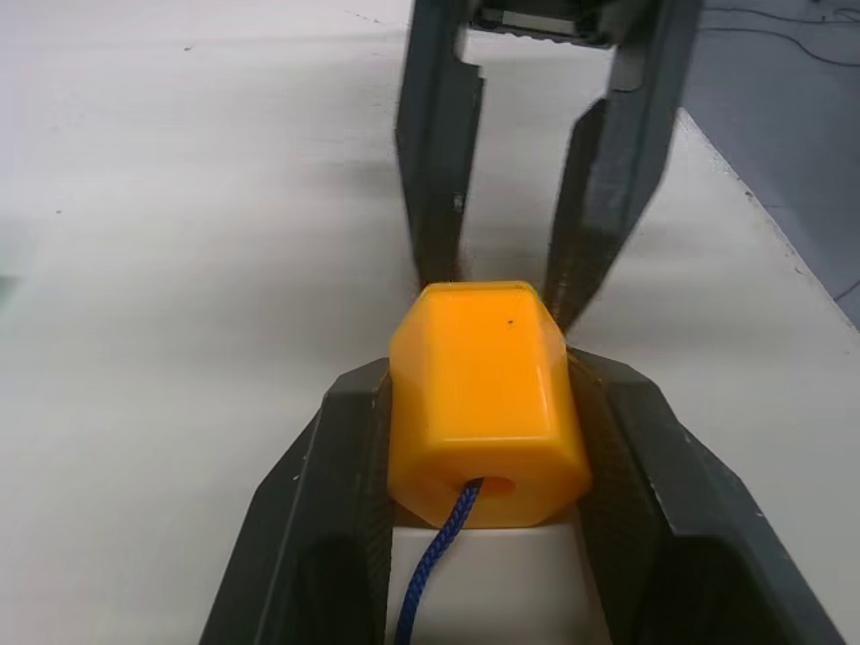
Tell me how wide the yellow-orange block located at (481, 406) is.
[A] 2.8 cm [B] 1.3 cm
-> [A] 2.8 cm
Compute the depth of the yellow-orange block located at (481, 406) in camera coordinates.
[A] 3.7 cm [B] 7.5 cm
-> [B] 7.5 cm
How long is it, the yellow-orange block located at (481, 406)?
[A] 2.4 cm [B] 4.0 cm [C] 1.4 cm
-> [B] 4.0 cm
